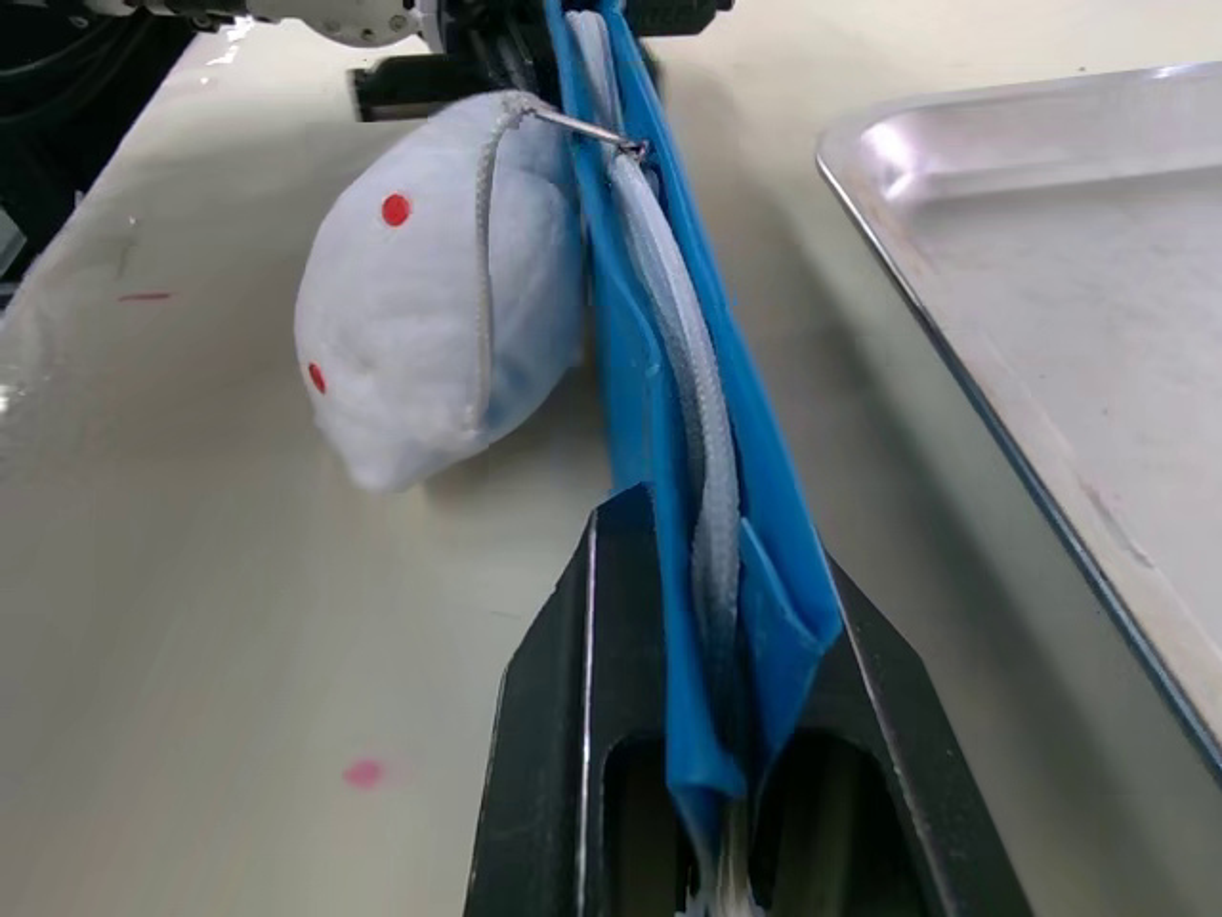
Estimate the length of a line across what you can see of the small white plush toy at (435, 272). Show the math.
Physical size ≈ 5.7 cm
Edge pixels: (367, 170), (529, 413)
Apparent size = sqrt((529 - 367)^2 + (413 - 170)^2) = 292 px
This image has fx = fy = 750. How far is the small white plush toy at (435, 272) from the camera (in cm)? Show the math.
Distance from the camera = focal length * physical size / apparent size = 750 * 5.7 / 292 = 14.6 cm
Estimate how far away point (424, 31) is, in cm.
23.5
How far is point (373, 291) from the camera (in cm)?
14.0
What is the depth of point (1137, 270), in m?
0.217
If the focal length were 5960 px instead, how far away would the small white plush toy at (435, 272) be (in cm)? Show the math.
Distance from the camera = focal length * physical size / apparent size = 5960 * 5.7 / 292 = 116.3 cm
